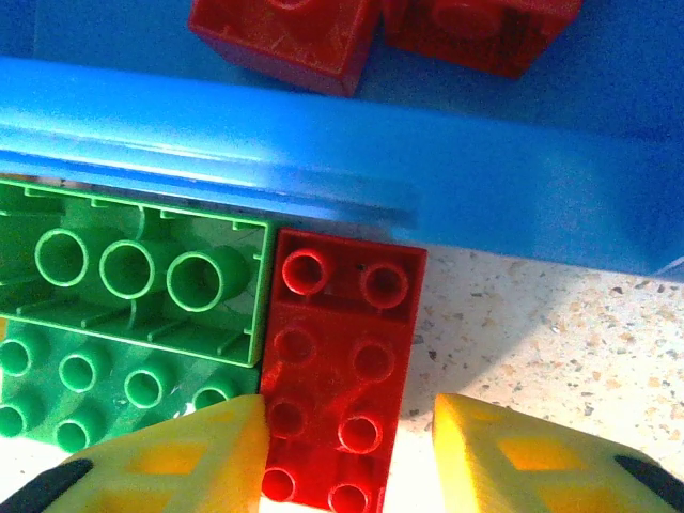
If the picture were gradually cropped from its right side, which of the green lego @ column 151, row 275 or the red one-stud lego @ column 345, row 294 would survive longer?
the green lego

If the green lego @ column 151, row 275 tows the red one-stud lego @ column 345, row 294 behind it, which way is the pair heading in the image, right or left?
left

